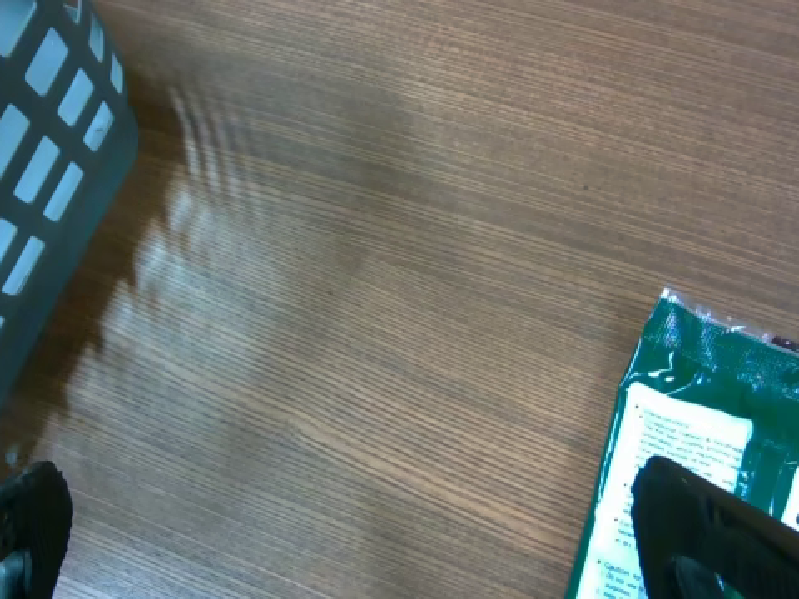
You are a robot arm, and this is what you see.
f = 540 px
[request] does the tool need to go right to center on the green packet
a: No
b: Yes
[reply] b
[request] How far is it, along the gripper's heading, from the fingertips to the green packet?
a: 6.8 inches
b: 4.7 inches
[reply] b
